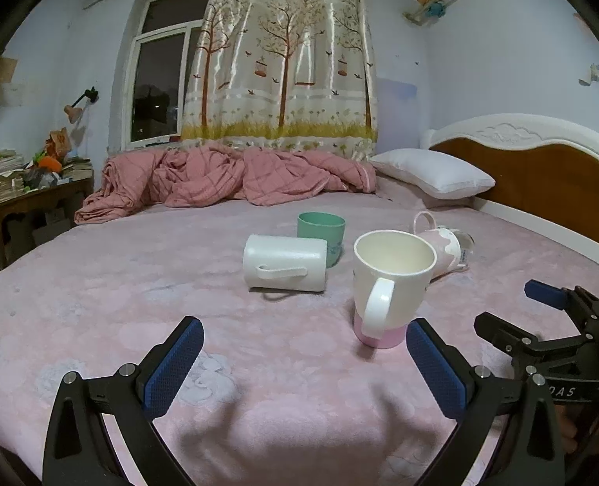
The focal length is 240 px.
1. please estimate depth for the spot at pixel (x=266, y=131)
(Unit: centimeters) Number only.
132.0
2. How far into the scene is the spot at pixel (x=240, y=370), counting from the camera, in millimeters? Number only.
188
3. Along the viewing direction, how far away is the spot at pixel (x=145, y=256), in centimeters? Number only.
45.2
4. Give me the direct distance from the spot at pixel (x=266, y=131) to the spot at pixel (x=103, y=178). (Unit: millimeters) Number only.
941
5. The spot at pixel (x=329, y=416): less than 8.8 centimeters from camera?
no
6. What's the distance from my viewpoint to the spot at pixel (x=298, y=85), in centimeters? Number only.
121.2
